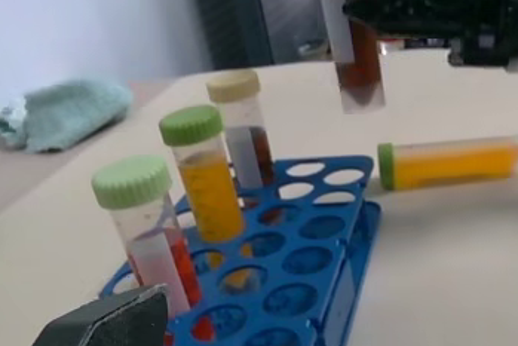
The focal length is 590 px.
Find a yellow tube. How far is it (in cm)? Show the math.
Location: (454, 162)
Edge pixels: (451, 141), (453, 182)
Span in pixels = sqrt((453 - 451)^2 + (182 - 141)^2) = 41 px
True span: about 3.3 cm
Distance = focal length * true span / span in pixels = 590 * 3.3 / 41 = 47.5 cm
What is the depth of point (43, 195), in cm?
58.9
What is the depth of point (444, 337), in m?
0.307
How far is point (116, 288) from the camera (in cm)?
32.4
